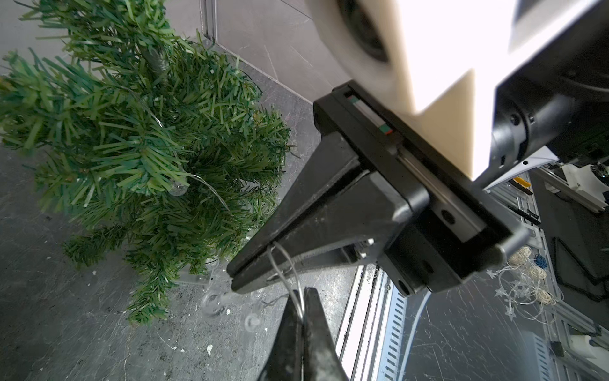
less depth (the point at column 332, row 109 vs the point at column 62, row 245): the point at column 332, row 109
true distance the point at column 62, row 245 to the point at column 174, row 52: 15.8 inches
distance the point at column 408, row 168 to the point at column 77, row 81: 7.2 inches
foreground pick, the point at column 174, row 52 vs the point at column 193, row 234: the point at column 174, row 52
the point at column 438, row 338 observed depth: 18.4 inches
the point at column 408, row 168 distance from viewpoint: 3.3 inches
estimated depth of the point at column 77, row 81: 4.7 inches
